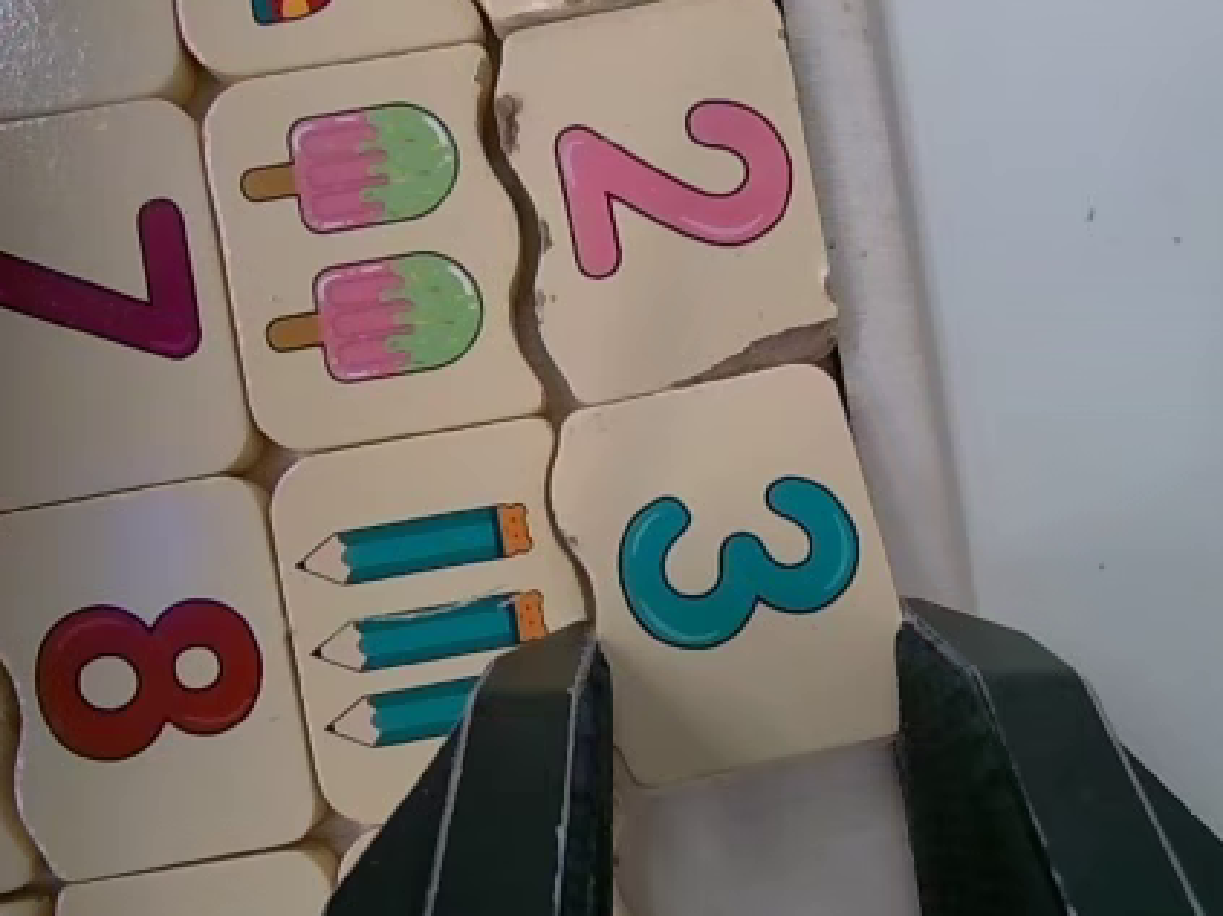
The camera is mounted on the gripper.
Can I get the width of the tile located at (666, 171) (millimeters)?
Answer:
26
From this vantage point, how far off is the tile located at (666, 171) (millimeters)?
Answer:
108
